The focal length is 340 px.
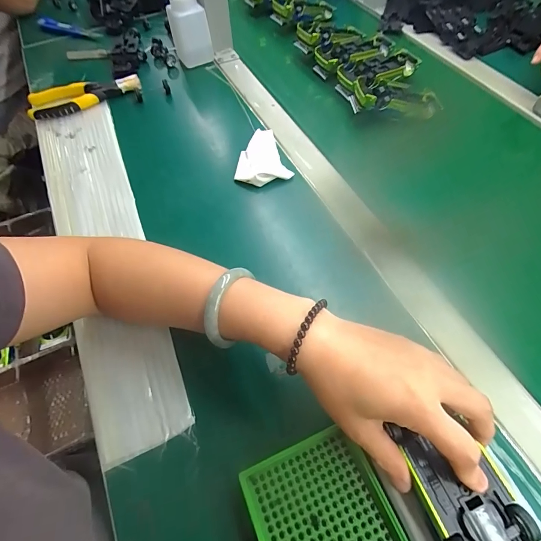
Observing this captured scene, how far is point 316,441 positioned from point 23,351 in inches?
19.74

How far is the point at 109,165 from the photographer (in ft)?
1.510

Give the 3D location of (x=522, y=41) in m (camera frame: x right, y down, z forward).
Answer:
(0.430, -0.392, 0.558)

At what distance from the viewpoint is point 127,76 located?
1.731ft

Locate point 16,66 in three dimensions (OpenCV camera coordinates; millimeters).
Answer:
(-672, -542, 880)

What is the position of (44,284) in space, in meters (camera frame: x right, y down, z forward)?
(-0.175, 0.010, 0.268)

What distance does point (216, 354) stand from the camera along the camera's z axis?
320mm

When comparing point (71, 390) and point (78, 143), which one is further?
point (71, 390)

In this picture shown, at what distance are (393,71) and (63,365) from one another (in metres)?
0.683

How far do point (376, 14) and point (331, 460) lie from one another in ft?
2.549

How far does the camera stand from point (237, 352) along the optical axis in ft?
1.055

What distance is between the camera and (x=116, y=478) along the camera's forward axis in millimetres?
284

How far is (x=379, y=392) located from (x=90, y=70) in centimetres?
68.3

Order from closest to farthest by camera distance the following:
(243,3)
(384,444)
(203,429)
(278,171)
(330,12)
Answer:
(384,444)
(203,429)
(278,171)
(330,12)
(243,3)

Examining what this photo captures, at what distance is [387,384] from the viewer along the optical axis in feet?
0.696

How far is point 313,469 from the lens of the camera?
0.270 m

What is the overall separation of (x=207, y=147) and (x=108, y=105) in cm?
19.0

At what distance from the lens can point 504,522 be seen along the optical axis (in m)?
0.219

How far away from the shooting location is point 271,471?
270 millimetres

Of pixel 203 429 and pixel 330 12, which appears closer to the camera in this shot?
pixel 203 429

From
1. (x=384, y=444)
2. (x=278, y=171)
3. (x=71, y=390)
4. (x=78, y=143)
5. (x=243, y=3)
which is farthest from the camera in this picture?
(x=243, y=3)

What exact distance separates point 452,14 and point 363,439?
2.438ft

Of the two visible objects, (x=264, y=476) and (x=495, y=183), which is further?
(x=495, y=183)
